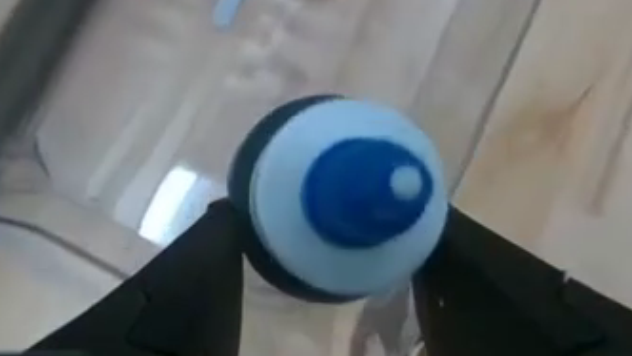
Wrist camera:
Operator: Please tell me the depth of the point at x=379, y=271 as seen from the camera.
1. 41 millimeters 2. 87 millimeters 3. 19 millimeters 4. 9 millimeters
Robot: 2.
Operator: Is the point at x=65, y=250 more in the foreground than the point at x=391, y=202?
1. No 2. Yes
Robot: 1.
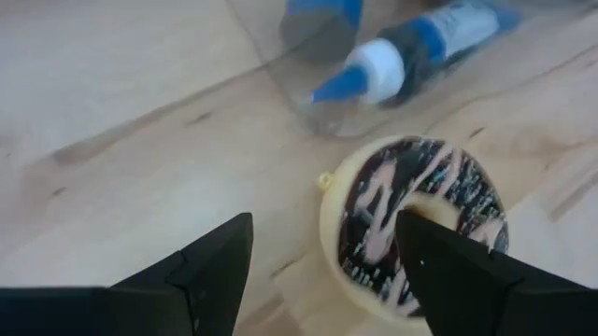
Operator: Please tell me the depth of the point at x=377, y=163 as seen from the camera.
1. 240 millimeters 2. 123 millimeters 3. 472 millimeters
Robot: 2.
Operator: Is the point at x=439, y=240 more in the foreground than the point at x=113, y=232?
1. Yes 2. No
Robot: 1.
